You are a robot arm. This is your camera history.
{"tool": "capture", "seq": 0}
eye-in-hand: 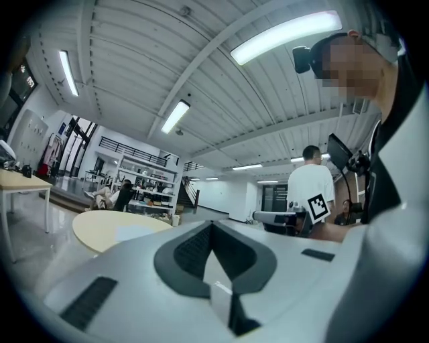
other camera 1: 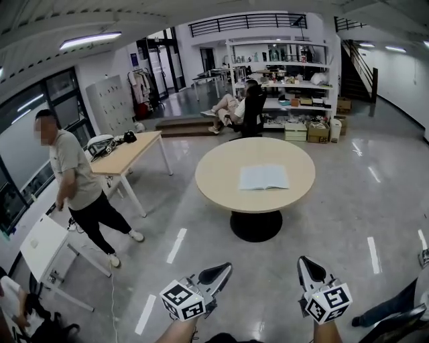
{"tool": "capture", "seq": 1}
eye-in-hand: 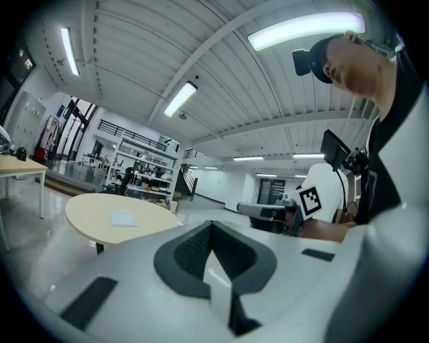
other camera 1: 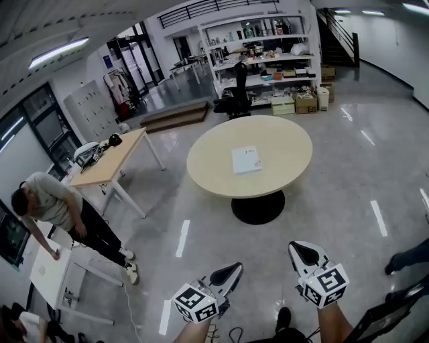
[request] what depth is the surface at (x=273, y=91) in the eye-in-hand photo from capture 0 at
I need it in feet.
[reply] roughly 4.0 ft
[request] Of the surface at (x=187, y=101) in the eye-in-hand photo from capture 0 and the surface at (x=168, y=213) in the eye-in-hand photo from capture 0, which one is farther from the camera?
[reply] the surface at (x=168, y=213) in the eye-in-hand photo from capture 0
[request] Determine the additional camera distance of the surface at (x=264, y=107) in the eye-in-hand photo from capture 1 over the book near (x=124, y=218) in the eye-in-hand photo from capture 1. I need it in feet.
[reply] roughly 3.7 ft
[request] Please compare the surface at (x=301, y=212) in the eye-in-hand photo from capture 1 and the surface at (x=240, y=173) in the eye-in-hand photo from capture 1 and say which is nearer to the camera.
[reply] the surface at (x=301, y=212) in the eye-in-hand photo from capture 1
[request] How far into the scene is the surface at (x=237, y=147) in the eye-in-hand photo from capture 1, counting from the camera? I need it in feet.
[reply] roughly 12.4 ft
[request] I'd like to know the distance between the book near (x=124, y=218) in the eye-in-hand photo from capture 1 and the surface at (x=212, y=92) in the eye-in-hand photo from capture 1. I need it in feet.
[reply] roughly 7.4 ft
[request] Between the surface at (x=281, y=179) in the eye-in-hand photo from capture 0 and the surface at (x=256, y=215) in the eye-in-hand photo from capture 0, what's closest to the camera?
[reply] the surface at (x=256, y=215) in the eye-in-hand photo from capture 0
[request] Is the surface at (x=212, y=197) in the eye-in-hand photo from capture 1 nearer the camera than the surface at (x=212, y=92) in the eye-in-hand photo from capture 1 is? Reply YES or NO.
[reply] NO
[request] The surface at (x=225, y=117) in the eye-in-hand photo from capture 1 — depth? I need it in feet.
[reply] roughly 7.5 ft
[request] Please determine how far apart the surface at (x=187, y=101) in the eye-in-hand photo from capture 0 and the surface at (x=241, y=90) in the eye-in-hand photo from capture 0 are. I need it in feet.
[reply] roughly 3.4 ft
